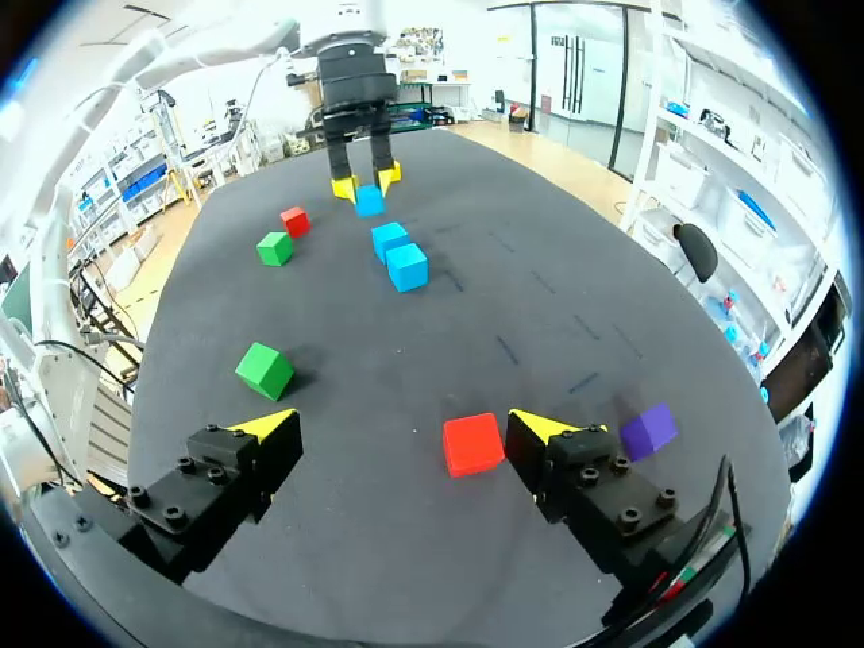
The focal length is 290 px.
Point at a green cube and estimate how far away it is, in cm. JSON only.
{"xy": [265, 370], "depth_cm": 18.5}
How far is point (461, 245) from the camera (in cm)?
31.4
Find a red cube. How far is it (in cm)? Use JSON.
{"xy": [473, 439], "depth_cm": 14.7}
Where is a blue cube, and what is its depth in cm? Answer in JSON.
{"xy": [407, 262], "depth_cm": 25.1}
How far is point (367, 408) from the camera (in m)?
0.194
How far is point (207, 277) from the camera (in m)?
0.316
